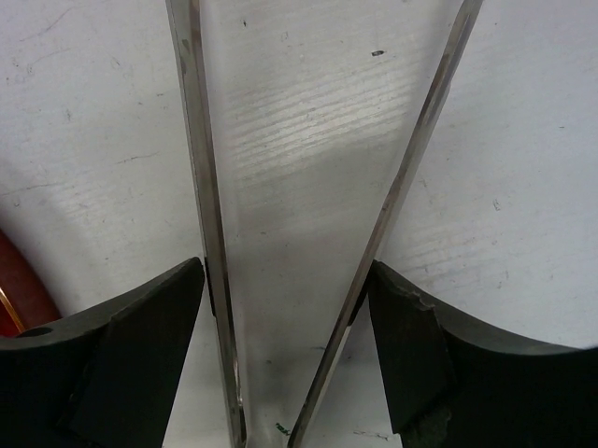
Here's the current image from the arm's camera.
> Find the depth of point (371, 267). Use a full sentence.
Measured from the camera, point (371, 267) is 14.9 cm away.
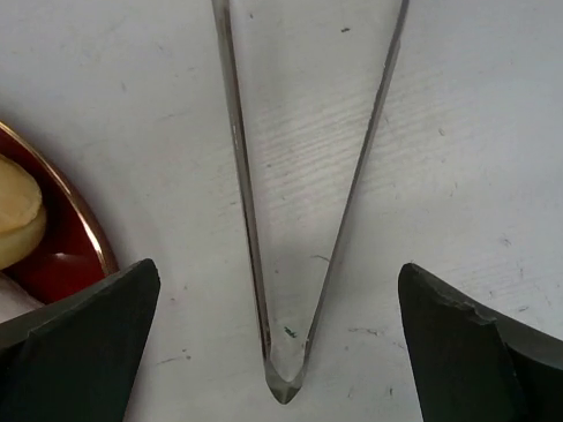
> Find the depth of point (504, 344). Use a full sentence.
Measured from the camera, point (504, 344) is 8.0 cm away.
